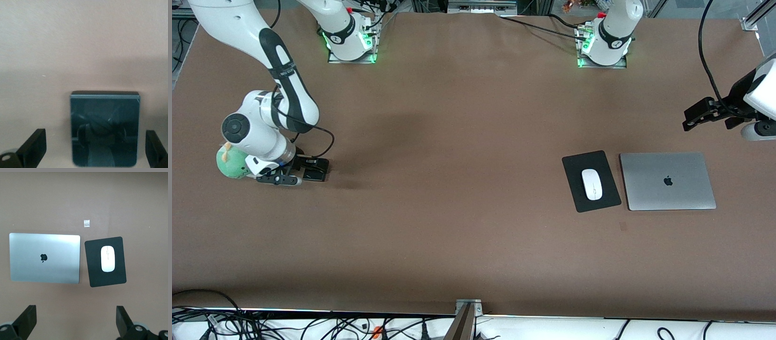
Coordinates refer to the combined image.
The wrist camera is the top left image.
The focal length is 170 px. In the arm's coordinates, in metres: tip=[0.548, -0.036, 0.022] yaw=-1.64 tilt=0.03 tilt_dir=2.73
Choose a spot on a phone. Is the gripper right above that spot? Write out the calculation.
Phone: pixel (104, 128)
Where the gripper would land: (98, 126)
Gap right in the picture ~ 0.007 m
Gap up in the picture ~ -0.003 m
Picture right, in the arm's axes = (cos(yaw), sin(yaw)) = (cos(-1.64), sin(-1.64)) = (-0.069, -0.998)
Picture up, in the arm's axes = (-sin(yaw), cos(yaw)) = (0.998, -0.069)
Move = gap right * picture right + gap up * picture up = 0.007 * (-0.069, -0.998) + (-0.003) * (0.998, -0.069) = (-0.003, -0.007) m
Goal = tip + move = (0.548, -0.036) + (-0.003, -0.007) = (0.545, -0.043) m
Length of the move = sqrt((-0.003)**2 + (-0.007)**2) = 0.008 m
Lined up (within 0.02 m)? 0.008 < 0.02, so yes
